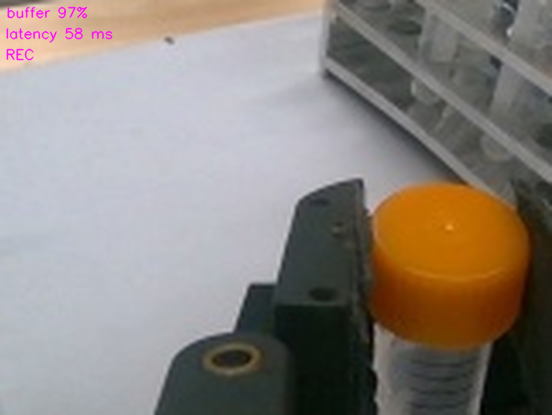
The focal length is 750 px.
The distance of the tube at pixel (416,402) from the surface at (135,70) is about 29.6cm.
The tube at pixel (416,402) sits 10.0cm from the camera.
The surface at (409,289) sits 8.9cm from the camera.
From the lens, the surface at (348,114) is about 35.1cm away.
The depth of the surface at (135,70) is 36.8cm.
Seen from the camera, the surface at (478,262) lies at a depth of 8.7cm.
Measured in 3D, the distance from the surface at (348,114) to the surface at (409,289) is 26.9cm.
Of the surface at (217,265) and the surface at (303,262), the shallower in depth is the surface at (303,262).
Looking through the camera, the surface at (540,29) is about 25.7cm away.
